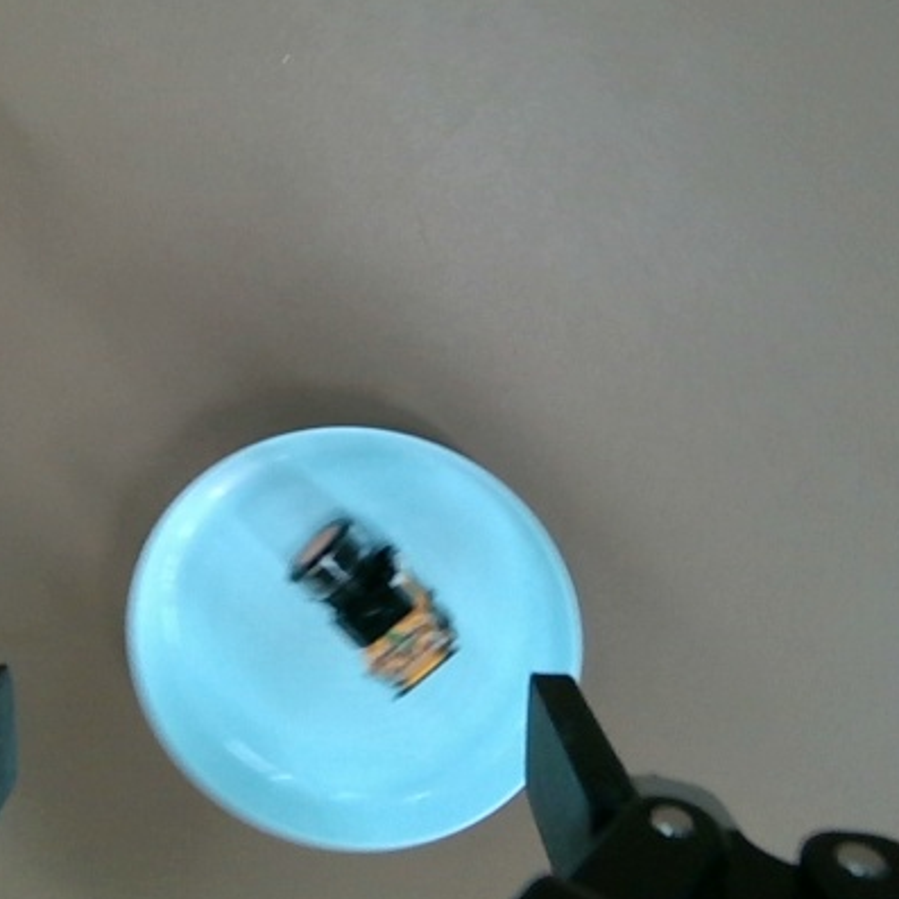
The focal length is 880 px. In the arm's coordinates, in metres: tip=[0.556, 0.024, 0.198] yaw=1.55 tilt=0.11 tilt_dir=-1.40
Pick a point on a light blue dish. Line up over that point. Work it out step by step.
Light blue dish: at (263, 700)
Going straight down, the gripper lands at: (359, 453)
Error right in the image ≈ -0.044 m
Error up in the image ≈ -0.115 m
Image right, in the arm's axes = (cos(yaw), sin(yaw)) = (cos(1.55), sin(1.55)) = (0.021, 1.000)
Image up, in the arm's axes = (-sin(yaw), cos(yaw)) = (-1.000, 0.021)
Move = error right × image right + error up × image up = -0.044 × (0.021, 1.000) + (-0.115) × (-1.000, 0.021) = (0.114, -0.046) m
Target = tip + move = (0.556, 0.024) + (0.114, -0.046) = (0.670, -0.022) m
Length of the move = √(0.114² + (-0.046)²) = 0.123 m
Lined up before moving (within 0.02 m)? 0.123 ≥ 0.02, so no
